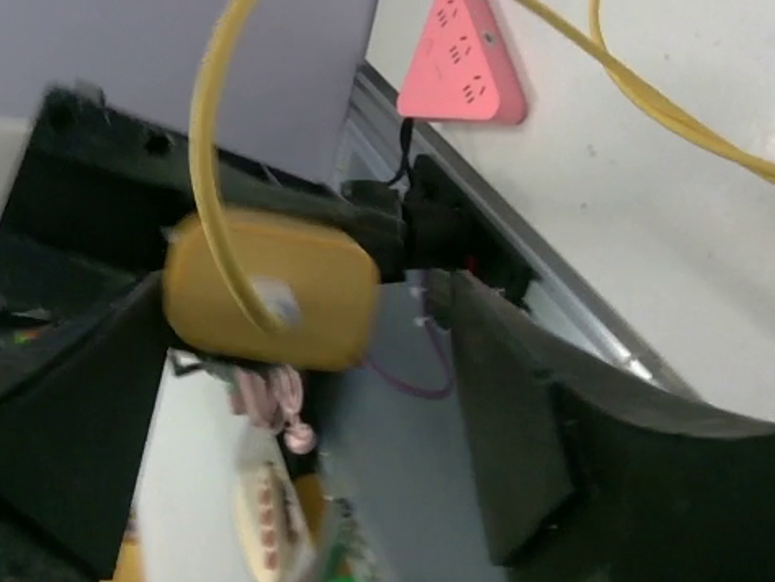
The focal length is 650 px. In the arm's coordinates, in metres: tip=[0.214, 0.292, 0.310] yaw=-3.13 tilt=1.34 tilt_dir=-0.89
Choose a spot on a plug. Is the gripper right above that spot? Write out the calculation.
Plug: at (270, 291)
Going straight down, the gripper lands: right of the picture
Offset right in the picture ≈ 0.015 m (measured in the arm's xy plane; from this camera angle, the point appears left of the landing spot)
Offset up in the picture ≈ 0.000 m
Picture right, in the arm's axes = (cos(yaw), sin(yaw)) = (cos(-3.13), sin(-3.13)) = (-1.000, -0.012)
Picture up, in the arm's axes = (-sin(yaw), cos(yaw)) = (0.012, -1.000)
Move = offset right · picture right + offset up · picture up = 0.015 · (-1.000, -0.012) + 0.000 · (0.012, -1.000) = (-0.015, 0.000) m
Target = tip + move = (0.214, 0.292) + (-0.015, 0.000) = (0.199, 0.292) m
Distance to move = √((-0.015)² + 0.000²) = 0.015 m
Lined up (within 0.02 m)? 0.015 < 0.02, so yes
